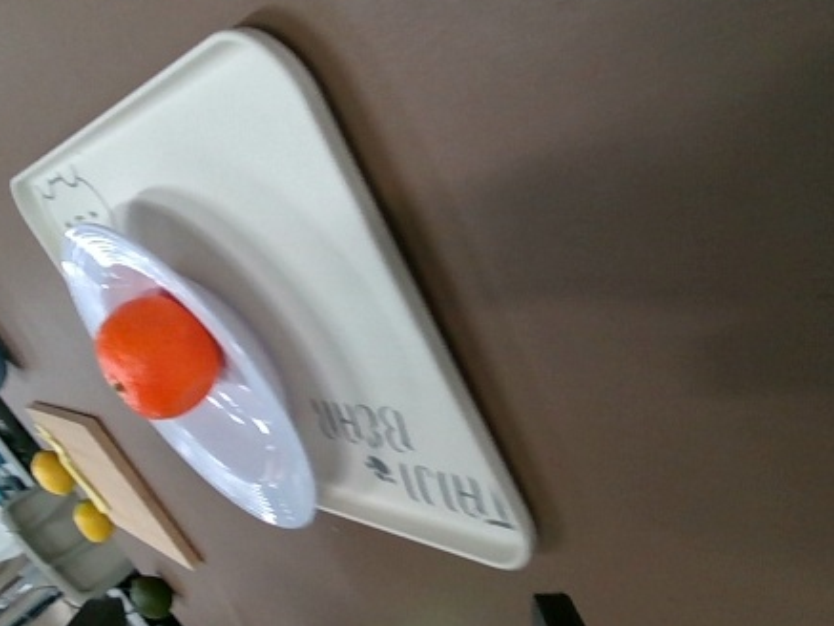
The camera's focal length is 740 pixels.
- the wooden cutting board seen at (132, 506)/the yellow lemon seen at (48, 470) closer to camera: The wooden cutting board.
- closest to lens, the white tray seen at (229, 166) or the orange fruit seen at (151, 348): The white tray.
